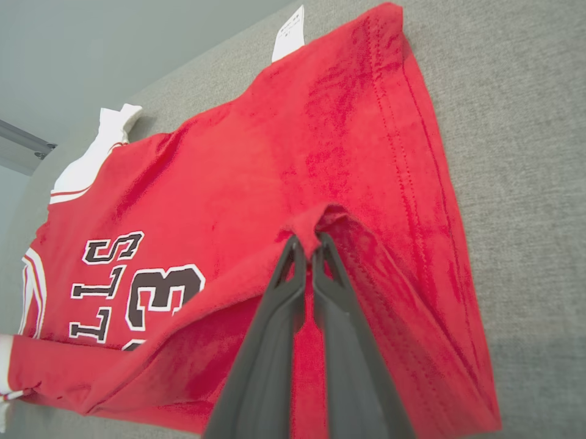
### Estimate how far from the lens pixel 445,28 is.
Approximately 17.0 centimeters.

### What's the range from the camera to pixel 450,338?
Approximately 11.5 centimeters.

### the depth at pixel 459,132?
Approximately 14.4 centimeters.

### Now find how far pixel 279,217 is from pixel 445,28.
Approximately 14.7 centimeters.

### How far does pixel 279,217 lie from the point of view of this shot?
Approximately 17.0 centimeters.

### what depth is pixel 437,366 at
Approximately 11.1 centimeters.

